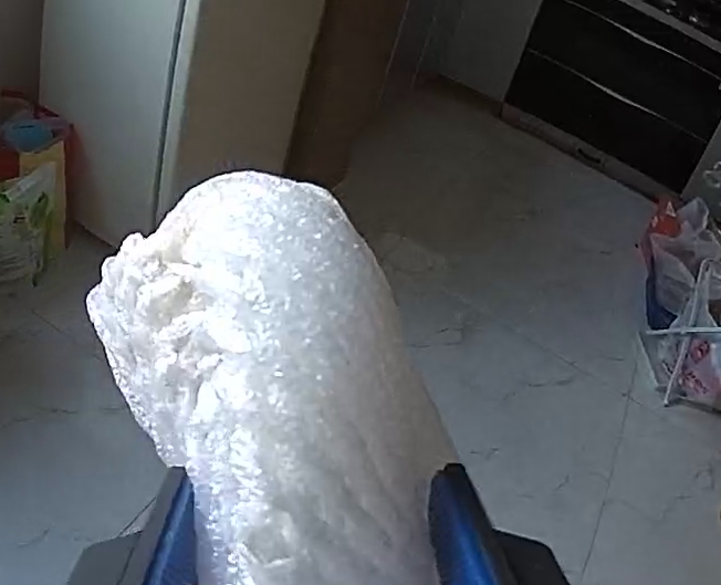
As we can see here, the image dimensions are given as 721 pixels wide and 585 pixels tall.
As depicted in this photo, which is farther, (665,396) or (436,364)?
(665,396)

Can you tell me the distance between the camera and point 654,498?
5.009ft

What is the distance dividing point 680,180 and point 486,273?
4.487 ft

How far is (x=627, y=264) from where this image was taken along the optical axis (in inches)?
93.39

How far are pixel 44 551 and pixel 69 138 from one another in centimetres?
96.6

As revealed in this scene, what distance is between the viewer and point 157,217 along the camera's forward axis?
149.7cm

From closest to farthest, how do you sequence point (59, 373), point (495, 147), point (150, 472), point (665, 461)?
1. point (150, 472)
2. point (59, 373)
3. point (665, 461)
4. point (495, 147)

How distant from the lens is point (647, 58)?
2605 mm

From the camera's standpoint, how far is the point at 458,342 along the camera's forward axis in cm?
176.8

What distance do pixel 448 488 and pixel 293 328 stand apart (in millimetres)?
39

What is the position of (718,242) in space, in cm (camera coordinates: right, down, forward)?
(129.4, -18.8, 221.9)

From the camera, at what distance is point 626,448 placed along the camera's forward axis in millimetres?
1637

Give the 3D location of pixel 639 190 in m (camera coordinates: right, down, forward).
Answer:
(1.273, -0.468, 2.903)

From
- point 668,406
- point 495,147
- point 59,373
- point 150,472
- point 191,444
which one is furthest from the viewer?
point 495,147

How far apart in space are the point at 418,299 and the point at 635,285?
2.984 ft

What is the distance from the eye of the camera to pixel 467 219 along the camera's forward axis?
226.8 centimetres

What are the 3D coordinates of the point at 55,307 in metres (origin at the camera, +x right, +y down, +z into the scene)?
(-0.697, 0.032, 1.455)

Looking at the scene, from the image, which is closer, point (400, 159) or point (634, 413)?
point (634, 413)

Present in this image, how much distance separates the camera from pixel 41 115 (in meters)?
1.487

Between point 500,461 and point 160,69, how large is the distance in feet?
3.672

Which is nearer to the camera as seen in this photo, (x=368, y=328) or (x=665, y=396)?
(x=368, y=328)

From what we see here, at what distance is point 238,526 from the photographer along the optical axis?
107 mm

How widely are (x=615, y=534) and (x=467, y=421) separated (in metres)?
0.443
